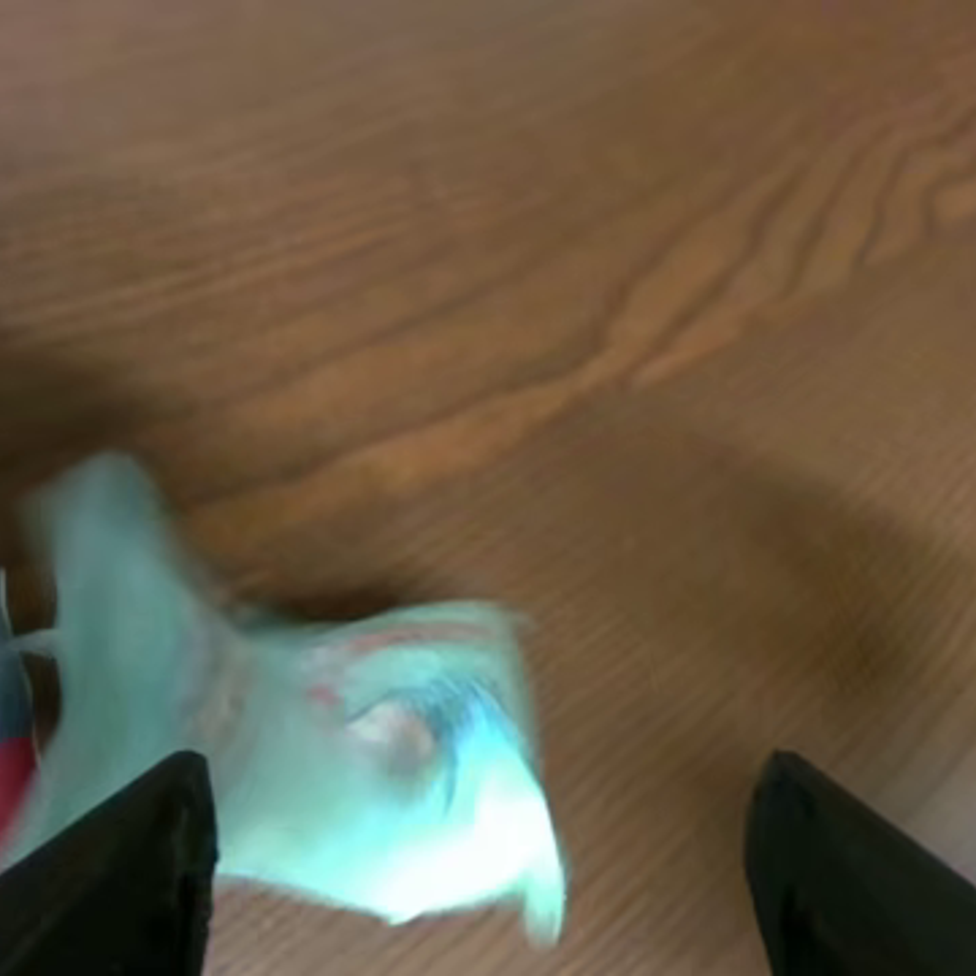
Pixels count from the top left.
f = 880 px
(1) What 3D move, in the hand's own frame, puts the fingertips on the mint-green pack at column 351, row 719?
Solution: 1.1 in to the left / 2.6 in down / 3.5 in forward
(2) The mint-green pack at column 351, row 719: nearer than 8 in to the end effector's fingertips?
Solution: Yep
